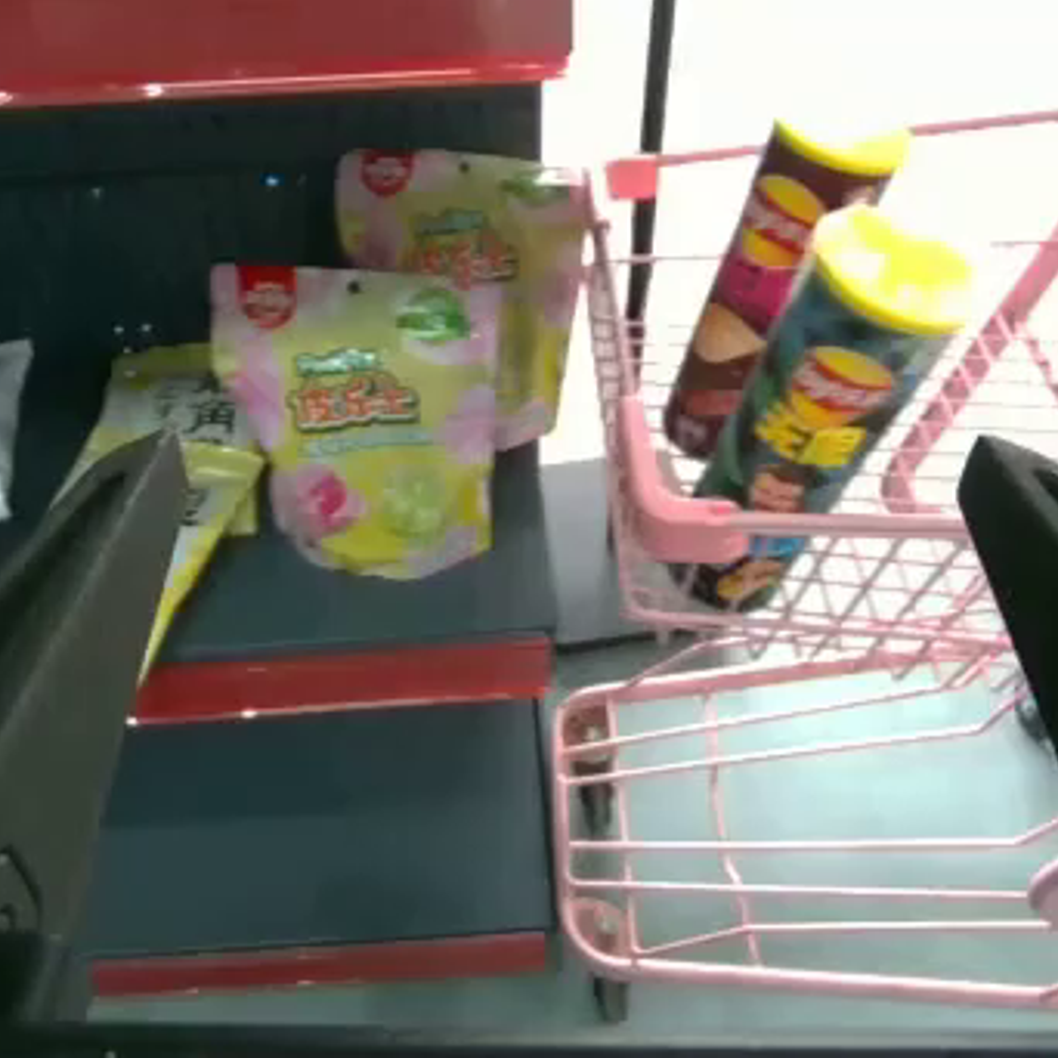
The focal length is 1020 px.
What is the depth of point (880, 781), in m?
1.18
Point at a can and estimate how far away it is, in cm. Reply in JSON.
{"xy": [815, 177], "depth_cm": 48.5}
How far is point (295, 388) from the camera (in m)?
0.61
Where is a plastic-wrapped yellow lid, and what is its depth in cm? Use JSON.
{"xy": [898, 273], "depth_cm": 40.2}
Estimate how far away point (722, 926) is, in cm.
105.1
